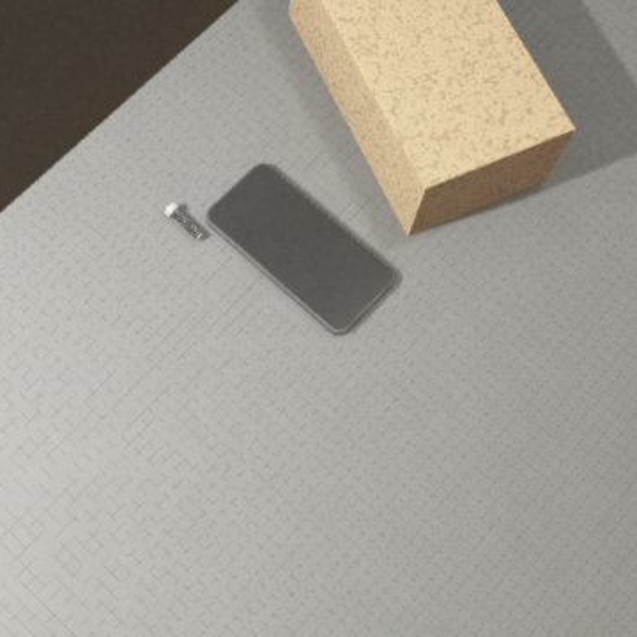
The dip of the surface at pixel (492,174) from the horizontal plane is 90 deg.
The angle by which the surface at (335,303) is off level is 0 deg.
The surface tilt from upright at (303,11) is 0 deg.
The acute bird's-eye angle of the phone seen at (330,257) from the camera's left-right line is 42 deg.
